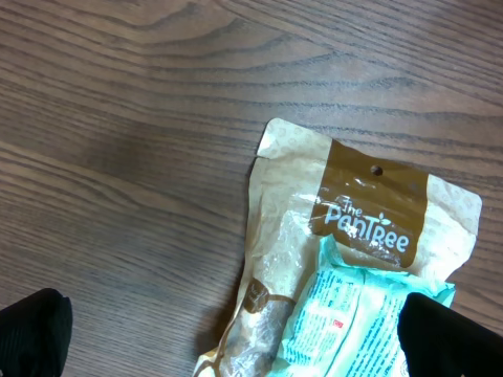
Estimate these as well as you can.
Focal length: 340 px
Q1. How far is the snack bag at pixel (398, 218) from the end of the gripper fingers? Use millimetres.
A1. 157

